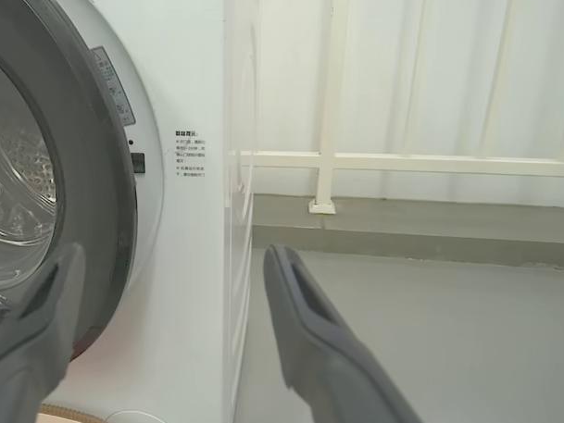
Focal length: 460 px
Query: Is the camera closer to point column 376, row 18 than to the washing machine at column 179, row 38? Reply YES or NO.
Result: NO.
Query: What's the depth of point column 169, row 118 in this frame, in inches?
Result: Point column 169, row 118 sits about 16.8in away.
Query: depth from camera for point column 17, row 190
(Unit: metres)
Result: That's 0.503m.
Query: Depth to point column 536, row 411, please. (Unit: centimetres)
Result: Looks like 86.4cm.
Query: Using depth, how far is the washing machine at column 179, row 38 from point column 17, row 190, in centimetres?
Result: Looks like 28.4cm.
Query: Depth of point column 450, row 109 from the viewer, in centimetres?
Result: About 143.4cm.
